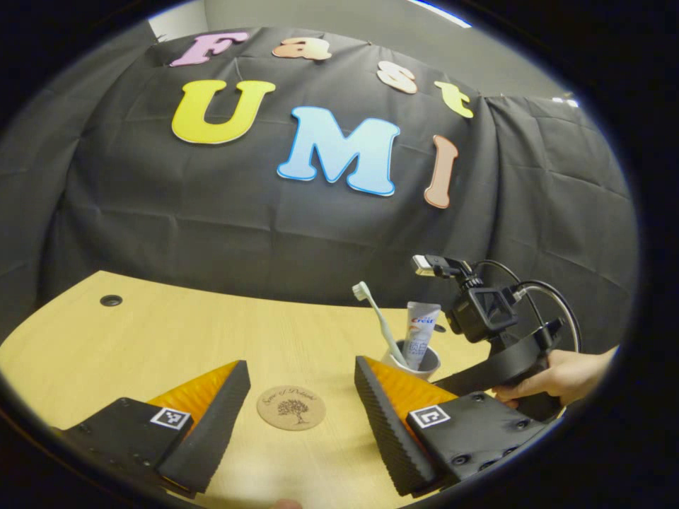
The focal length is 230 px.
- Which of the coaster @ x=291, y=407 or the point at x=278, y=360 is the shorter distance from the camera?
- The coaster @ x=291, y=407
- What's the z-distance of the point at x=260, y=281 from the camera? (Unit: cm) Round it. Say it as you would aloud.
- Seventy-one centimetres
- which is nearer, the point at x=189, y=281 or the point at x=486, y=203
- The point at x=189, y=281
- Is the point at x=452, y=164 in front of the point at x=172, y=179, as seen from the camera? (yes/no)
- No
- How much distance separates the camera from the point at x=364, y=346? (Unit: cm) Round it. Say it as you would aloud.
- Fifty centimetres
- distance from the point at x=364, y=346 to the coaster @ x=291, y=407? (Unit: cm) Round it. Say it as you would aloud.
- Twenty-eight centimetres
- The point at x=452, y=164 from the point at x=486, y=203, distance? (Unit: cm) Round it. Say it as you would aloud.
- Thirty-two centimetres
